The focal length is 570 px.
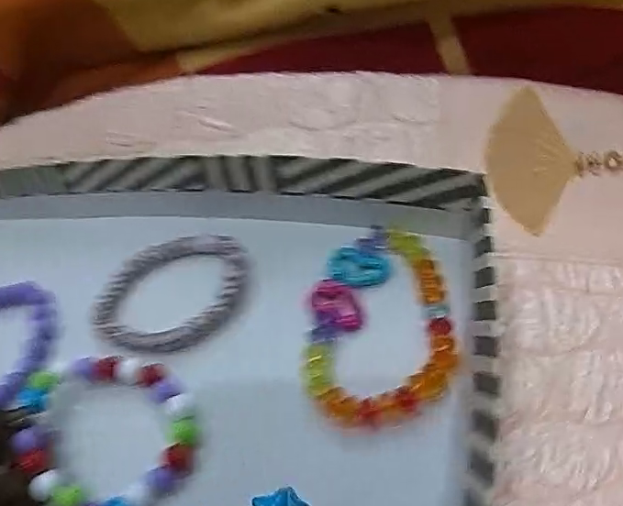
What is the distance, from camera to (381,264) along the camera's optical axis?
0.215 meters

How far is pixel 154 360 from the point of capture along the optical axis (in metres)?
0.204

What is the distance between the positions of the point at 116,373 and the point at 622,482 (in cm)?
18.6

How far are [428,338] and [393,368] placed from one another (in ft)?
0.057

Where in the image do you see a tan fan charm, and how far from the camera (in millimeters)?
[539,161], 239 millimeters

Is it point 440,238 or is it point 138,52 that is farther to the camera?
point 138,52

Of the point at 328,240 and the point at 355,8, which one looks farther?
the point at 355,8

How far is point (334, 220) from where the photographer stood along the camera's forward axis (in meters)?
0.231

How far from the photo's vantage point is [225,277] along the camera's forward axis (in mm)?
223

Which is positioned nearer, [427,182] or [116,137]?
[427,182]

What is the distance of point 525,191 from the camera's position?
0.236m

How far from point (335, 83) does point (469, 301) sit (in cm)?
12.0

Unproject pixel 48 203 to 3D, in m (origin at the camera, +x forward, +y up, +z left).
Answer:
(0.254, 0.029, 0.125)

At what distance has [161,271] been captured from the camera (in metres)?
0.230

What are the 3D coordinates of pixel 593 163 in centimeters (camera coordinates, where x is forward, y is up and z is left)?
(23.7, 4.7, -12.8)

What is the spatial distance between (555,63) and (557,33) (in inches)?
0.64

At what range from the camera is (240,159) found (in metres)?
0.217

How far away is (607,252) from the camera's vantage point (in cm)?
21.7
